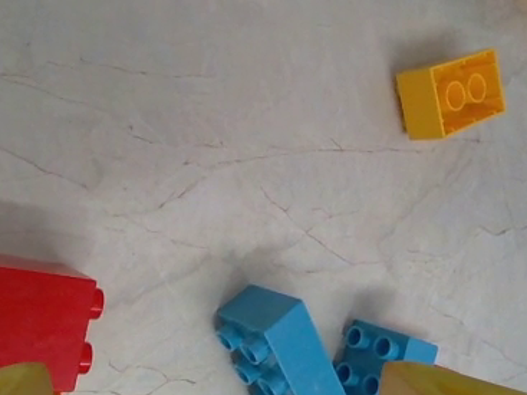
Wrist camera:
the red lego seen at (3, 310) left or right of hand = left
the yellow lego seen at (445, 98) distance from fingertips (cm) = 19.9
the blue lego seen at (267, 329) left or right of hand = right
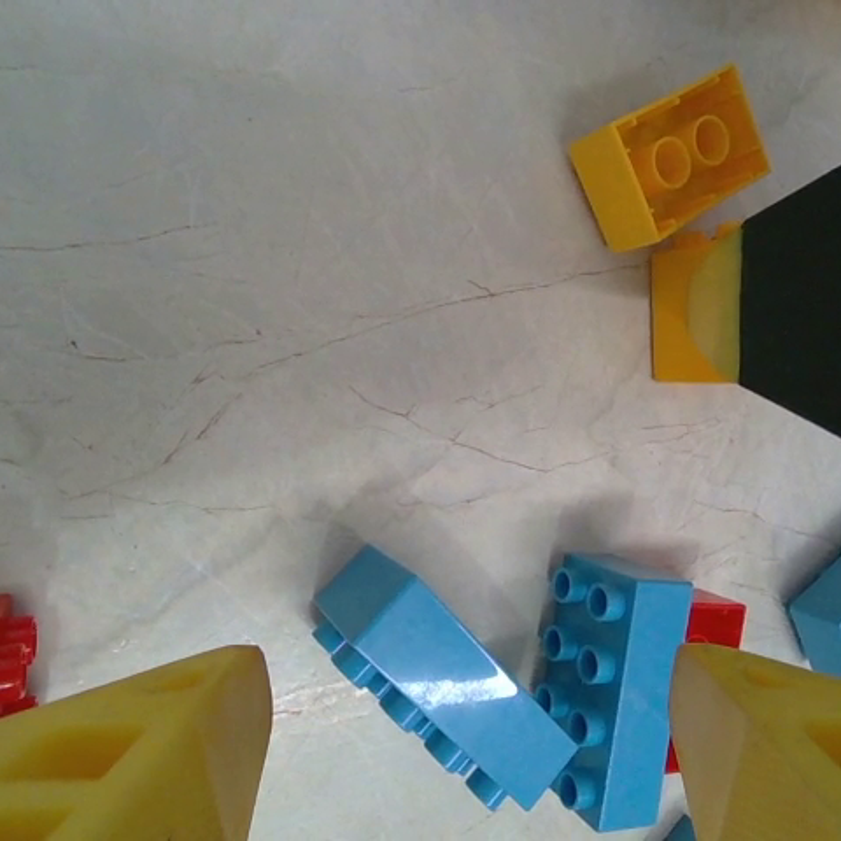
the blue lego seen at (393, 638) left or right of hand = left
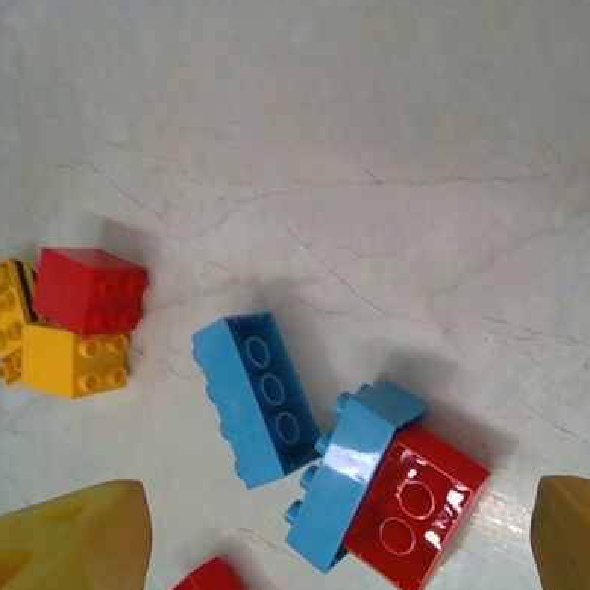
the blue lego seen at (270, 429) left or right of hand = left
